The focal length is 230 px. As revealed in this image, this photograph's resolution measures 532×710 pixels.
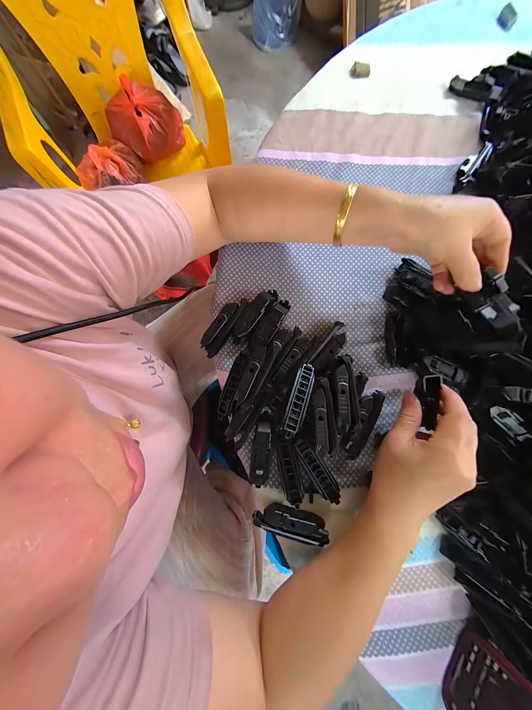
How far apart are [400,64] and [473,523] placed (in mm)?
635

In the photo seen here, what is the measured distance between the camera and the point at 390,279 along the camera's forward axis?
0.295 meters

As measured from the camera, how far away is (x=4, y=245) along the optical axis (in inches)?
5.59

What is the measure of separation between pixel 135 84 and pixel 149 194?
940mm

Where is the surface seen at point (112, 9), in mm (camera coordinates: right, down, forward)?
(-446, -1001, 656)

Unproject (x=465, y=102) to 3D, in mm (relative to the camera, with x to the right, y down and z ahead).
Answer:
(299, -378, 338)

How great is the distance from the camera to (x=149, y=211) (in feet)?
0.671

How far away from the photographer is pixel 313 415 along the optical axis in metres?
0.228

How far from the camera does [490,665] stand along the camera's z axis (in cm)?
21.2

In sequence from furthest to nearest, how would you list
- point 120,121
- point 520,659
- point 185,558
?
1. point 120,121
2. point 185,558
3. point 520,659

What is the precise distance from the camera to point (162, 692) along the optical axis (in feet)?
0.530

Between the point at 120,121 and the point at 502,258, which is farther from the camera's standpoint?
the point at 120,121

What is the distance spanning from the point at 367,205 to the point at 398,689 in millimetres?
476

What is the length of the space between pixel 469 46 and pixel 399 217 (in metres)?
0.469

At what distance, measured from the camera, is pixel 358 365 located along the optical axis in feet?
0.911

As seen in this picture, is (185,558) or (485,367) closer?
(485,367)

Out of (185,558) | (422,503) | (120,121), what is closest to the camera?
(422,503)

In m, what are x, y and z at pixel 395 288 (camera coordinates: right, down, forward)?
(0.163, -0.083, 0.284)

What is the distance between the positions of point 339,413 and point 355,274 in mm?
185

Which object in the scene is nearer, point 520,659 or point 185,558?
point 520,659

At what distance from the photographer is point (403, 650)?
23.4 centimetres

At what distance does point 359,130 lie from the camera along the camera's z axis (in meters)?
0.326

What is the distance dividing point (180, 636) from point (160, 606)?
2.7 cm
